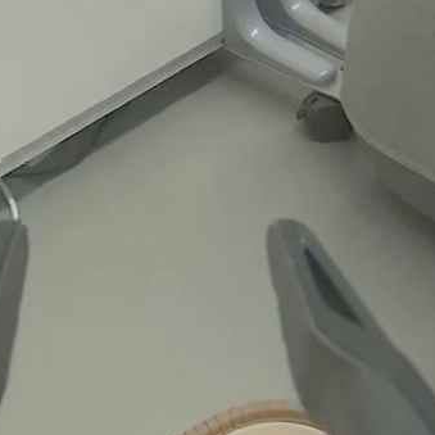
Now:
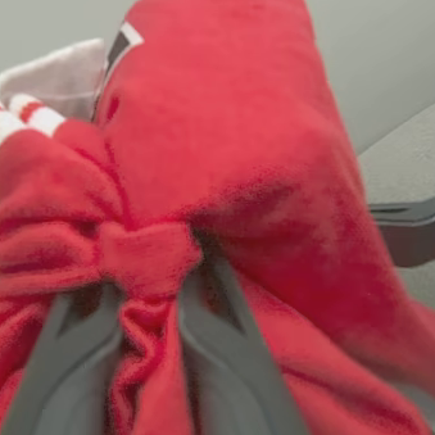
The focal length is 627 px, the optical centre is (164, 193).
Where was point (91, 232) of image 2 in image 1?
moved
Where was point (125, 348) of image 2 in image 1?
moved
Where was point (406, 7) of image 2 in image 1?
out of view
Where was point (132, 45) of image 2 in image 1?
out of view
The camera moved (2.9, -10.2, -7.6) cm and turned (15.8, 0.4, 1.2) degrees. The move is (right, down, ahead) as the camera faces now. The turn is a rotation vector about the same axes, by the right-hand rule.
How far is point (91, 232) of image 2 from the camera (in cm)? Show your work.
Match in image 1: it moved, so can't triangulate
Estimated depth ≈ 8.9 cm
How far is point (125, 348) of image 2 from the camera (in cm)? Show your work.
Match in image 1: it moved, so can't triangulate
Estimated depth ≈ 7.6 cm
